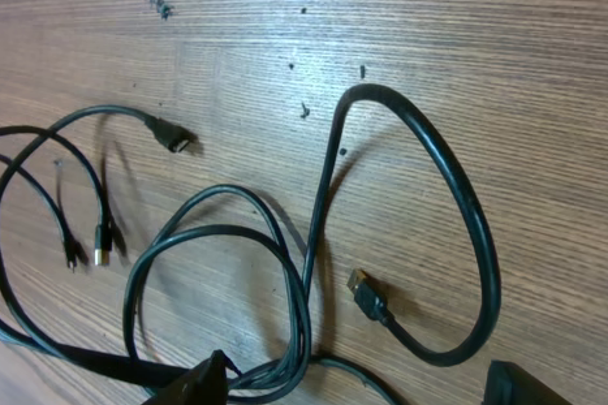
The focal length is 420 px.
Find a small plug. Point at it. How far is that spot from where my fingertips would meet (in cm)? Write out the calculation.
Where the fingertips would meet: pixel (360, 380), depth ~ 9.5 cm
Small plug: pixel (370, 298), depth ~ 22.6 cm
Ahead = object depth - fingertip depth = 22.6 - 9.5 = 13.1 cm
Right of the fingertips ~ 0.5 cm
Down from the fingertips ~ 0.4 cm
Straight-line distance = sqrt(ahead**2 + right**2 + down**2) = sqrt(13.1**2 + 0.5**2 + 0.4**2) = 13.1 cm
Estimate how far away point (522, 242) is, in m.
0.200
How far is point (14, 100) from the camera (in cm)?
38.0
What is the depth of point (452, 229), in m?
0.214
